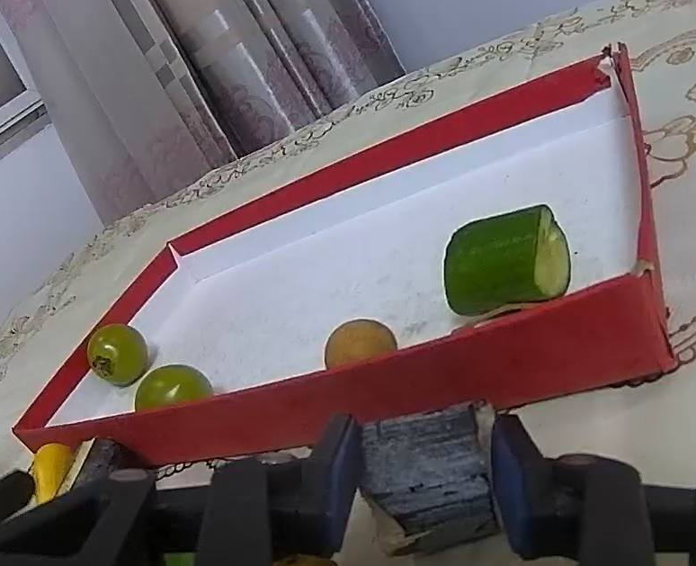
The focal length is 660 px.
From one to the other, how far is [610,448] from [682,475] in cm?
2.4

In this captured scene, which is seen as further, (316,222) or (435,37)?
(435,37)

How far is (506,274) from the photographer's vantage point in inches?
8.15

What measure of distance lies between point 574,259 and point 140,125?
2.927 ft

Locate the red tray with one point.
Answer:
[499,386]

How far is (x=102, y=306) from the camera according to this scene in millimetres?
563

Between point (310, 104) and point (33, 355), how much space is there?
72.0cm

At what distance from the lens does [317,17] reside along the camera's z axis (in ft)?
3.801

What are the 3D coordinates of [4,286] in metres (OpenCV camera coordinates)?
(-0.593, 0.009, 1.046)

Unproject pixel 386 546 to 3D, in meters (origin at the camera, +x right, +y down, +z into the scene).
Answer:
(0.008, 0.060, 0.144)

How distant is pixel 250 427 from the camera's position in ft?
0.770

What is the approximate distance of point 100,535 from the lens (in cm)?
7.6

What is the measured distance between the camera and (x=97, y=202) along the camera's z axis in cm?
111.9

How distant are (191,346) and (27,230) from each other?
0.858m

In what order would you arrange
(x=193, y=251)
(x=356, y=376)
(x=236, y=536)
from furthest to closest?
(x=193, y=251), (x=356, y=376), (x=236, y=536)

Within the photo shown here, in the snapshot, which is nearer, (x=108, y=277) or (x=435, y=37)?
(x=108, y=277)

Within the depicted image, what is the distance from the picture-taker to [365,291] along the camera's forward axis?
30.7 centimetres

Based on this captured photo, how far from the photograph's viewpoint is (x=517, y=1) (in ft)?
3.745

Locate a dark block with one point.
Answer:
[430,476]
